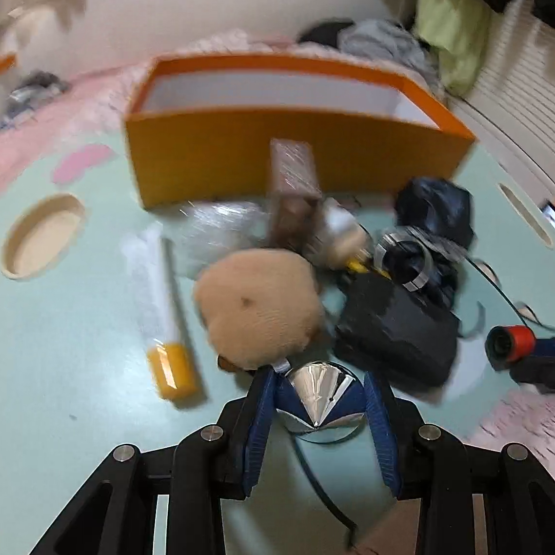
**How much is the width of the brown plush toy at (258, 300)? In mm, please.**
50mm

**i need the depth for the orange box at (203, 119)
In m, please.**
0.120m

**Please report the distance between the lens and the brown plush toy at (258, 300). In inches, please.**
4.5in

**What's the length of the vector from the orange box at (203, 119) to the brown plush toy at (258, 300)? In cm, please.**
9.5cm

